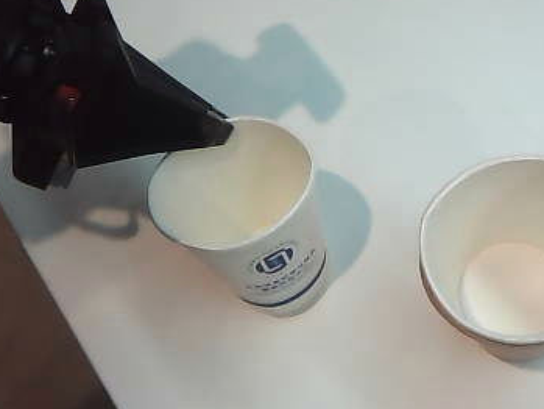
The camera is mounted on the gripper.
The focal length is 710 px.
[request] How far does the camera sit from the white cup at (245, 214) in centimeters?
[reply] 36.1 cm.
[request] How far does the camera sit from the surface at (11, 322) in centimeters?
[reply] 132.4 cm.
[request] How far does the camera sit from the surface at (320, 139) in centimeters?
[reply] 41.9 cm.
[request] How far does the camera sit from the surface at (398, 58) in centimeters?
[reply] 42.4 cm.
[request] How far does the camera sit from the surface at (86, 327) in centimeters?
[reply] 42.0 cm.
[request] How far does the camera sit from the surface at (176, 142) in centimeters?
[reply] 32.4 cm.
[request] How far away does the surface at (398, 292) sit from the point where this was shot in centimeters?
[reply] 37.0 cm.
